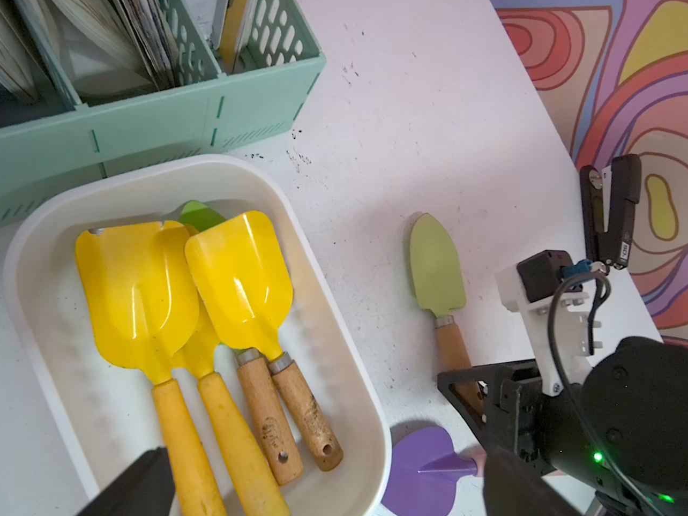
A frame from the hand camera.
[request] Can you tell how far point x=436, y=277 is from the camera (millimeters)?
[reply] 380mm
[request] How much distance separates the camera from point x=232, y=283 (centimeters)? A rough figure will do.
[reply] 25cm
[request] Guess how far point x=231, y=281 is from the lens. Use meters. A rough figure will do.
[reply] 0.25m
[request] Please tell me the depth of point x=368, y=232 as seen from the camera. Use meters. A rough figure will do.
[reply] 0.36m
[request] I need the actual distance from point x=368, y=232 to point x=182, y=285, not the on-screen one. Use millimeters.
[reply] 182mm
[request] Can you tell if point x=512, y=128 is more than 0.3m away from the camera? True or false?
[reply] true
